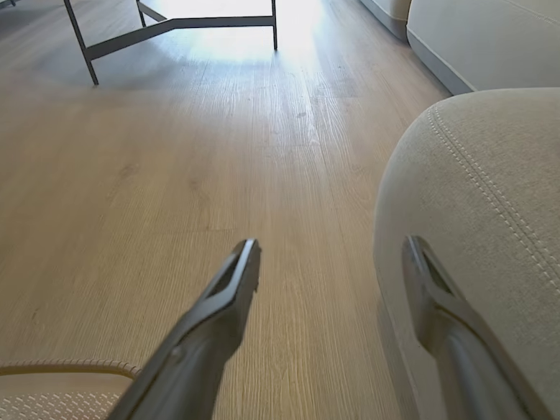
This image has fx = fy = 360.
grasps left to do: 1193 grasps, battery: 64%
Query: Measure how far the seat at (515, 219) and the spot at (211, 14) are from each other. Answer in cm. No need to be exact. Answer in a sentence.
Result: The 3D distance between the seat at (515, 219) and the spot at (211, 14) comes to 203cm.
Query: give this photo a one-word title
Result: gripper
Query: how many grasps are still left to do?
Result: there are 1193 grasps left to do.
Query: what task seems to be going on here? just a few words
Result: unclear, maybe moving across a room
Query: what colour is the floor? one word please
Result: brown
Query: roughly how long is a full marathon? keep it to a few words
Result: about 42.2 kilometres
